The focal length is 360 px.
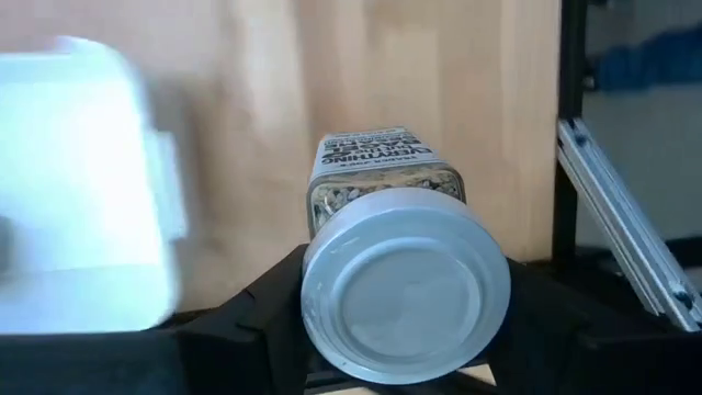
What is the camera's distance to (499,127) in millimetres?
256

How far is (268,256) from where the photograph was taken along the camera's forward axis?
0.845ft

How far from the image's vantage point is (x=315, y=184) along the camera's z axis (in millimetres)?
94

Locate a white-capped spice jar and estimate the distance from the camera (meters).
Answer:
(386, 180), 0.090 meters

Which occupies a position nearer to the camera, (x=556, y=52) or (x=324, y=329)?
(x=324, y=329)

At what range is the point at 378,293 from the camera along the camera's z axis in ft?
0.242

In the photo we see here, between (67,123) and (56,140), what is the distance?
0.014 m

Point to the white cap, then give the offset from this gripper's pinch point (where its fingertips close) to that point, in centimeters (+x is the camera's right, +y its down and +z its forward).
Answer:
(405, 288), offset (0.1, -0.1, -3.6)

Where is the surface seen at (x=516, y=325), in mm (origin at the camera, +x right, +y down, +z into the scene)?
(33, 25, 72)

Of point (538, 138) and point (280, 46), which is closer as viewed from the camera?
point (280, 46)

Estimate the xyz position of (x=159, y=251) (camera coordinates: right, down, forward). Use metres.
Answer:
(-0.132, 0.034, 0.239)

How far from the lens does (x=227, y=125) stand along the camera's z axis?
0.764 ft

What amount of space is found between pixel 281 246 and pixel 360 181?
180 millimetres

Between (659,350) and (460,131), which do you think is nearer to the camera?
(659,350)

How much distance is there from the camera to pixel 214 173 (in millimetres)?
239

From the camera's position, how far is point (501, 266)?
2.88 inches

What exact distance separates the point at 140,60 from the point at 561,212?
1.030 ft

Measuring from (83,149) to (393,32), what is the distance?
0.213 metres

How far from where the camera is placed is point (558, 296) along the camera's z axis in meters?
0.070
